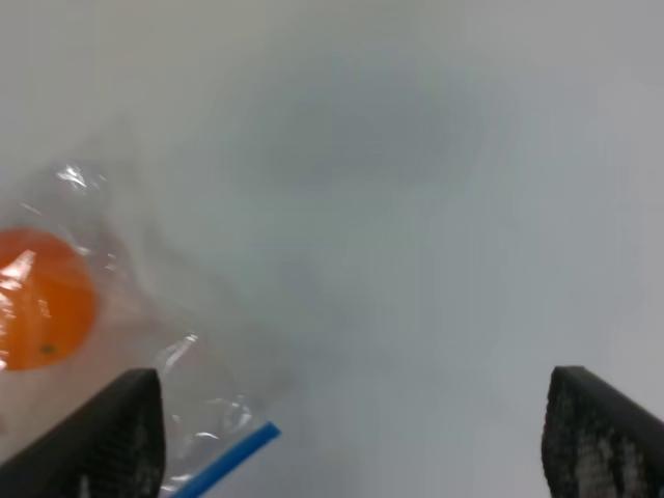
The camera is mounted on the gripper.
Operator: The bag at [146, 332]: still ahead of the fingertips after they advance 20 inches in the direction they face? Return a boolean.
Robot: false
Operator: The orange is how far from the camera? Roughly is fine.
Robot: I'd estimate 13 inches.
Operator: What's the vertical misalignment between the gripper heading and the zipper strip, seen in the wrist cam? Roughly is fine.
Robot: 6 inches down in the tool frame.
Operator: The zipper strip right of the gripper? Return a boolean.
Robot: false
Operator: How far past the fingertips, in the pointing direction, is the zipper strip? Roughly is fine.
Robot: 6 inches forward.
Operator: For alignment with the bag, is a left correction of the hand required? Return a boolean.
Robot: true
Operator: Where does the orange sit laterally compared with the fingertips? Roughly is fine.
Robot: Looks like 6 inches to the left.
